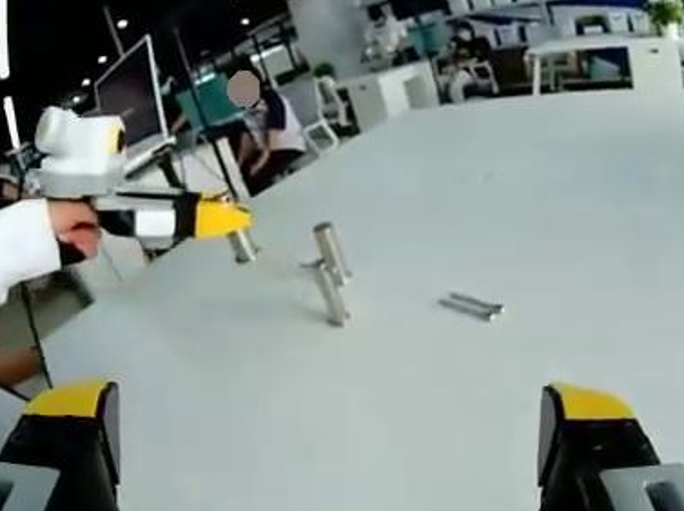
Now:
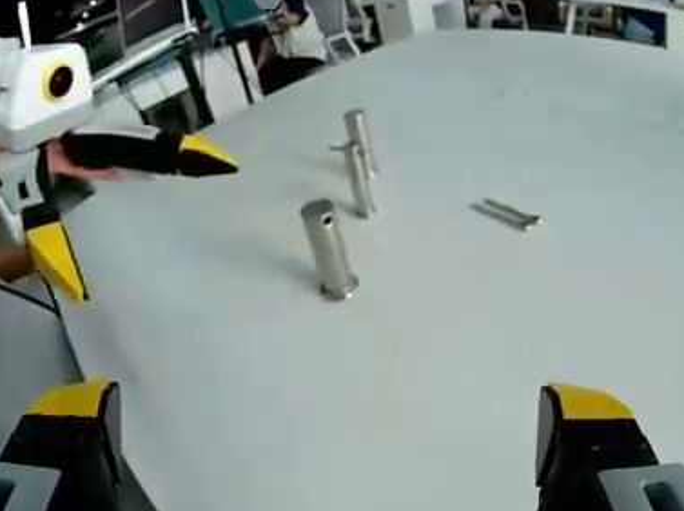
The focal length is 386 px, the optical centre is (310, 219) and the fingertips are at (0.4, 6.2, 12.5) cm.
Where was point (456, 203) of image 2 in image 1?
[425, 301]
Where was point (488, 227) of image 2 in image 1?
[455, 322]
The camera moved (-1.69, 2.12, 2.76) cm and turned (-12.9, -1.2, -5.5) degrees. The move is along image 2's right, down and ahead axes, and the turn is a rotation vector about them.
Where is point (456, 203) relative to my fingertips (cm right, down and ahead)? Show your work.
Same point in image 1: (425, 301)
Lens distortion: too large to triangulate
Estimated depth ≈ 29.8 cm
Right of the camera ≈ 11.9 cm
Down from the camera ≈ -1.3 cm
From the fingertips = (right, down, depth) - fingertips = (11.9, -1.3, 29.8) - (0.4, 6.2, 12.5) = (11.5, -7.5, 17.3) cm
Between the fingers? no
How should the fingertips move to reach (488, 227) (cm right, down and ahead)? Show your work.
Same point in image 1: (455, 322)
Lens distortion: too large to triangulate
Estimated depth ≈ 26.2 cm
Right of the camera ≈ 13.1 cm
Down from the camera ≈ 0.6 cm
From the fingertips = (right, down, depth) - fingertips = (13.1, 0.6, 26.2) - (0.4, 6.2, 12.5) = (12.7, -5.6, 13.7) cm
Between the fingers? no
